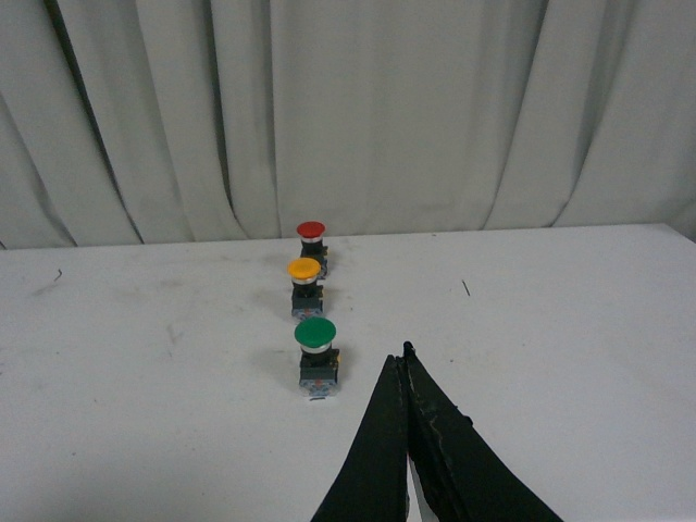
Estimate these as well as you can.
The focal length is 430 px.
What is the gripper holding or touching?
The gripper doesn't appear to be holding anything.
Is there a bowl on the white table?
No, there isn't.
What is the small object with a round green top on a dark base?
A push button.
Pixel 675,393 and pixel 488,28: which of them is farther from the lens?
Pixel 488,28.
